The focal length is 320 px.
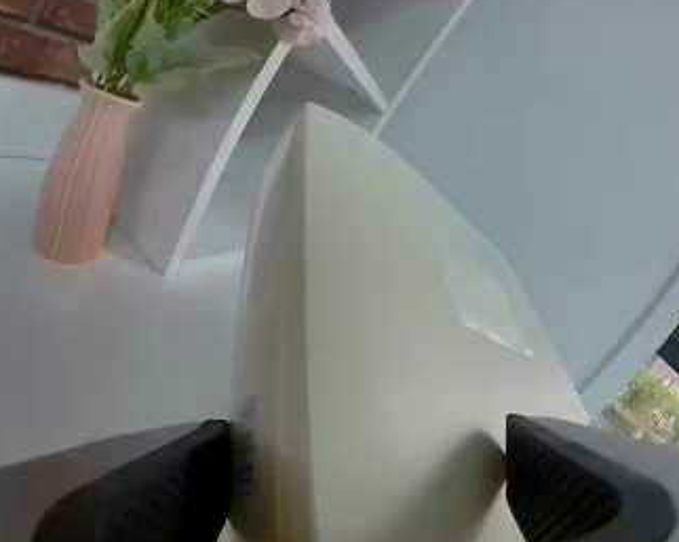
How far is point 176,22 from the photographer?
0.136 m

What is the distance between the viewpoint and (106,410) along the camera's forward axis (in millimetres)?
159

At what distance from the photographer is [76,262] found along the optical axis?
210mm

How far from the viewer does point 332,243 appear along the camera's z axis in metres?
0.102

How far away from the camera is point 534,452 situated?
75 millimetres

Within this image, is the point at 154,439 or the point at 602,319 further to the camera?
the point at 602,319

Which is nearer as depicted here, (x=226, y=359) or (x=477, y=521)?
(x=477, y=521)

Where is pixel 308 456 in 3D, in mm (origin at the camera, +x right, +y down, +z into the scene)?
(-7, 42, 66)

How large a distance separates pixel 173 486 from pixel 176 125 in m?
0.255

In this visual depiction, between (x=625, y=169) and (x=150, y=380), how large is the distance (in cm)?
93.7

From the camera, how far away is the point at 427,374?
0.317 feet

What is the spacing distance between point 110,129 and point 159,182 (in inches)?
2.76

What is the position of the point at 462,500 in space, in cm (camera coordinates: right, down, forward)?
(3.6, 7.1, 8.1)

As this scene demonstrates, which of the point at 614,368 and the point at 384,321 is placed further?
the point at 614,368

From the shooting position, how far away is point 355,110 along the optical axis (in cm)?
44.4

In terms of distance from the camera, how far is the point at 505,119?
0.651 metres

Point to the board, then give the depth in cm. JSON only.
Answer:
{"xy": [365, 353], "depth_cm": 8.8}

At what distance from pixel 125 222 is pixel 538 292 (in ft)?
2.667
